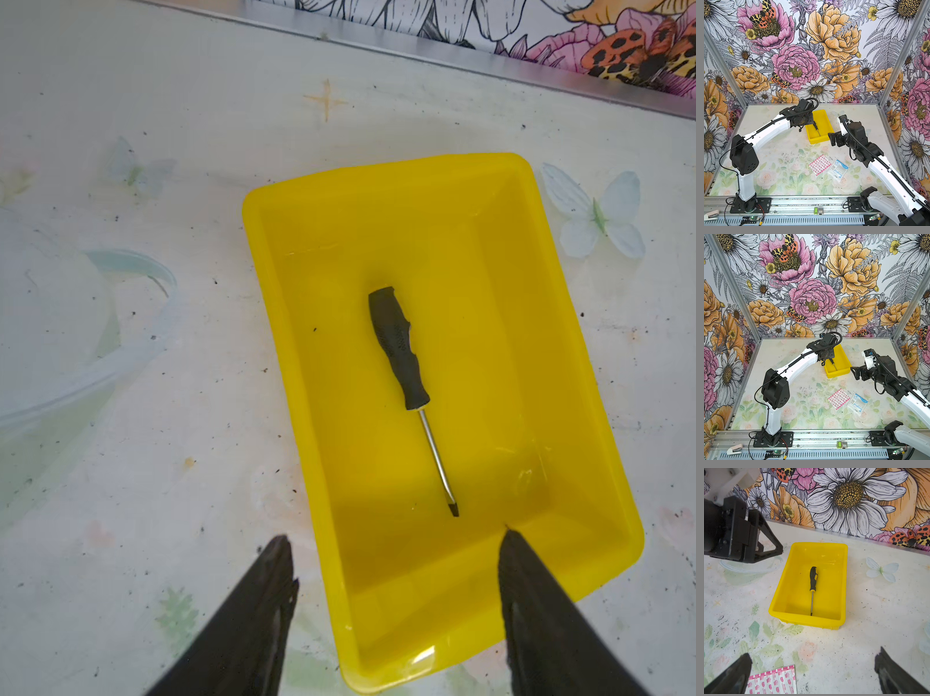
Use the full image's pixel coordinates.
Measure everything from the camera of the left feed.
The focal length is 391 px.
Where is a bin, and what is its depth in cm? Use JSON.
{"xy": [386, 200], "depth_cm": 24.0}
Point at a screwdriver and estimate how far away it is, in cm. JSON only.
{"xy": [412, 386], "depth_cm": 26.4}
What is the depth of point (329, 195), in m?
0.219
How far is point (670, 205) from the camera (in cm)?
37.4
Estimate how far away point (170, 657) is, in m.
0.226
